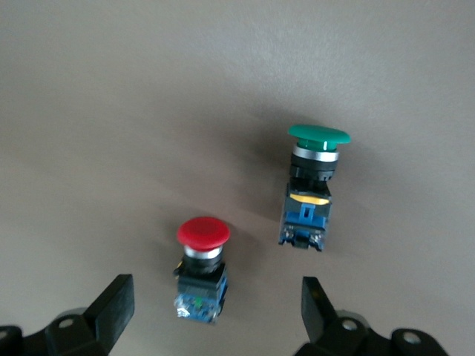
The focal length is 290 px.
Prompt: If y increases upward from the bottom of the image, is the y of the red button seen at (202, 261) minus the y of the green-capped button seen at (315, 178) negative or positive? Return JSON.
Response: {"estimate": "negative"}

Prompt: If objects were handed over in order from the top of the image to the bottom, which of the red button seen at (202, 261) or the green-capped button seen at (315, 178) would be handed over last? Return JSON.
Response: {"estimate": "the red button"}

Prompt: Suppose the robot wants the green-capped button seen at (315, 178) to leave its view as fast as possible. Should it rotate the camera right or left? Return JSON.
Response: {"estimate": "left"}

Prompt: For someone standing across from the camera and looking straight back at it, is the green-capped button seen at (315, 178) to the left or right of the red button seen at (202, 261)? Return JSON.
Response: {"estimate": "left"}

